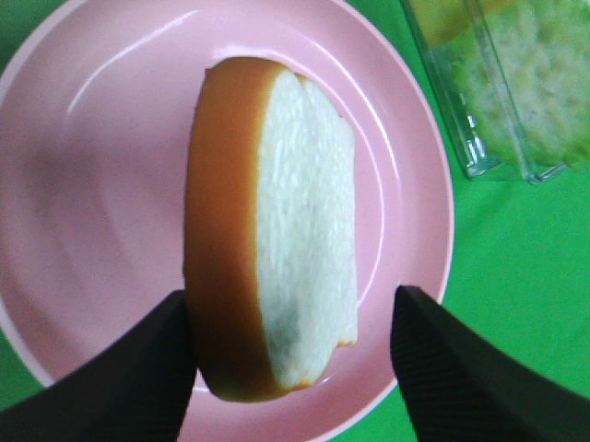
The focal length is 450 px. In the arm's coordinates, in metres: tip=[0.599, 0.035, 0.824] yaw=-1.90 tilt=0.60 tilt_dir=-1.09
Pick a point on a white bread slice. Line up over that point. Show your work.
White bread slice: pixel (271, 266)
Where the gripper would land: (293, 320)
Offset right in the image ≈ -0.014 m
Offset up in the image ≈ 0.015 m
Image right, in the arm's axes = (cos(yaw), sin(yaw)) = (cos(-1.90), sin(-1.90)) = (-0.323, -0.946)
Image up, in the arm's axes = (-sin(yaw), cos(yaw)) = (0.946, -0.323)
Move = offset right × image right + offset up × image up = -0.014 × (-0.323, -0.946) + 0.015 × (0.946, -0.323) = (0.019, 0.008) m
Goal = tip + move = (0.599, 0.035) + (0.019, 0.008) = (0.618, 0.043) m
Length of the move = √(0.019² + 0.008²) = 0.021 m
Lined up before the move (within 0.02 m)? 0.021 ≥ 0.02, so no
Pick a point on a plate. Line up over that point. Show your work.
Plate: pixel (99, 89)
Where the gripper would land: (293, 320)
Offset right in the image ≈ -0.045 m
Offset up in the image ≈ 0.078 m
Image right, in the arm's axes = (cos(yaw), sin(yaw)) = (cos(-1.90), sin(-1.90)) = (-0.323, -0.946)
Image up, in the arm's axes = (-sin(yaw), cos(yaw)) = (0.946, -0.323)
Move = offset right × image right + offset up × image up = -0.045 × (-0.323, -0.946) + 0.078 × (0.946, -0.323) = (0.088, 0.017) m
Goal = tip + move = (0.599, 0.035) + (0.088, 0.017) = (0.687, 0.052) m
Length of the move = √(0.088² + 0.017²) = 0.090 m
Lined up before the move (within 0.02 m)? 0.090 ≥ 0.02, so no
